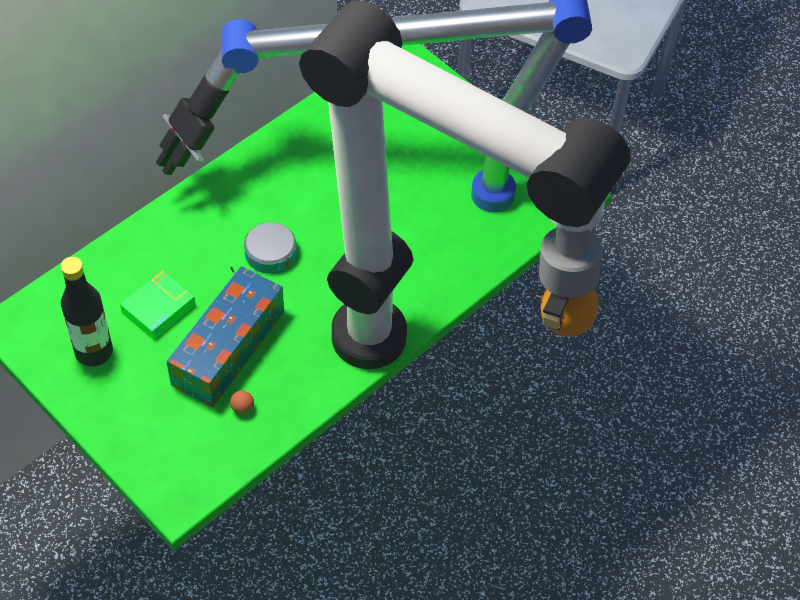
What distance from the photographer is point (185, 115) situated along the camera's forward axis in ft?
7.88

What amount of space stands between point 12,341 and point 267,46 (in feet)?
2.01

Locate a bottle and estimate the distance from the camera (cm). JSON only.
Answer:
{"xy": [84, 316], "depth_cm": 224.9}

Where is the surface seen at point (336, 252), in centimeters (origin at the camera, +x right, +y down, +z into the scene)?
(-10.5, -7.8, 249.9)

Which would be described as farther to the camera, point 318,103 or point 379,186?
point 318,103

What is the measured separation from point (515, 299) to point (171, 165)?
4.080 ft

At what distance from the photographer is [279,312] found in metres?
2.41

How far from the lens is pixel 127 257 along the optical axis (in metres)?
2.48

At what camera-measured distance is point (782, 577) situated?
3116mm

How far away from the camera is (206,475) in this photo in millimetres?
2264

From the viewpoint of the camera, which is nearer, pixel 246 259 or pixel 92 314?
pixel 92 314

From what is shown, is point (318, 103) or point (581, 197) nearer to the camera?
point (581, 197)

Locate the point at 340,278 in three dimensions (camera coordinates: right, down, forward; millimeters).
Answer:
(-87, -31, 2214)

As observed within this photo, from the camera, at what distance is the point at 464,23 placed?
2241mm

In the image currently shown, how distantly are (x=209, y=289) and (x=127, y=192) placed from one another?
472 millimetres

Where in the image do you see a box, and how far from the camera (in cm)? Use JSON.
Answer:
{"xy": [158, 305], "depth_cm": 239.8}

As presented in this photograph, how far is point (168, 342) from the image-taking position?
7.848 feet

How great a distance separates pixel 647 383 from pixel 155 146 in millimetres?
1240

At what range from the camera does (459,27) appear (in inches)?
88.35
